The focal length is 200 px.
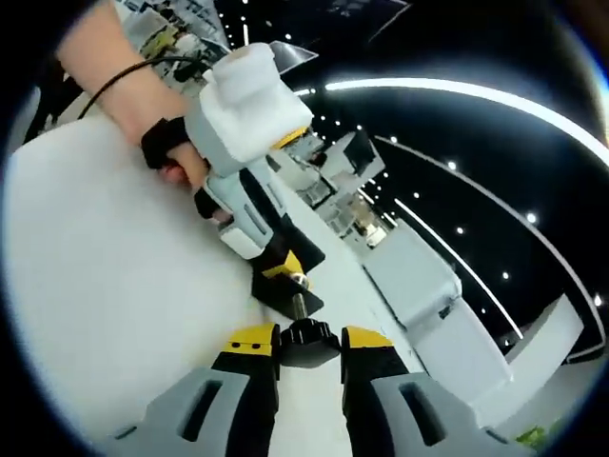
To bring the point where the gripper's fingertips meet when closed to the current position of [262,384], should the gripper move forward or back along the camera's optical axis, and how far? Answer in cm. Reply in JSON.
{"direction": "back", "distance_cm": 7.3}

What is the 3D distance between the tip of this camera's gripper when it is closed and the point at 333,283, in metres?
0.24

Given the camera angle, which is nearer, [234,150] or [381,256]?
[234,150]

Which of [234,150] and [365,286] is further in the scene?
[365,286]

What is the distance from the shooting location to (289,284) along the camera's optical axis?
14.3 cm

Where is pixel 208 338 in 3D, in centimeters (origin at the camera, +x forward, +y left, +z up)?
(8.6, 5.5, -5.8)

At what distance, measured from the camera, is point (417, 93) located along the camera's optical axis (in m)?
2.20

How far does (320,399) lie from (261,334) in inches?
3.70

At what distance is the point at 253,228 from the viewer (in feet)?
0.46

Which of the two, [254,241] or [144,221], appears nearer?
[144,221]

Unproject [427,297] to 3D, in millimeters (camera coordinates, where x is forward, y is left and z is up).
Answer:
(617, -418, -247)

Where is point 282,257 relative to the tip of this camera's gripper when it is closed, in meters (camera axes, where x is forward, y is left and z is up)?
(0.031, 0.036, 0.033)

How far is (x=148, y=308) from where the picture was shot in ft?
0.21

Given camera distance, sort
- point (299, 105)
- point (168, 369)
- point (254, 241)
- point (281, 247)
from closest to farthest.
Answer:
point (168, 369), point (299, 105), point (254, 241), point (281, 247)

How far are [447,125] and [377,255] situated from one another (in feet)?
8.86

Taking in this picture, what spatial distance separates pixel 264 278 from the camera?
15.1 centimetres

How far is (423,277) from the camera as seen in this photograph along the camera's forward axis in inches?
26.03

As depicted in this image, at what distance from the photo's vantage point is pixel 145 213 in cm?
9.6

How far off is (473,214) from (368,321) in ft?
12.72

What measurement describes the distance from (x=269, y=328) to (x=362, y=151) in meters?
2.13

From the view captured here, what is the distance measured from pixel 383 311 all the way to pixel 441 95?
285.6 centimetres

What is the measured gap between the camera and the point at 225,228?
136 mm

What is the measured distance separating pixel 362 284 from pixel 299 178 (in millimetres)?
1795

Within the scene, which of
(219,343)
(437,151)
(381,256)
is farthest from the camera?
(437,151)

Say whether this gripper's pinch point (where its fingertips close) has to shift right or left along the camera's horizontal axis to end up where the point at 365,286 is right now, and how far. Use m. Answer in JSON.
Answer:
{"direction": "right", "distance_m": 0.161}

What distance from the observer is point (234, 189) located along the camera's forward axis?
13.1 centimetres

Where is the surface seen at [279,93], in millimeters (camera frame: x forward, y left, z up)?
(95, 19, 78)
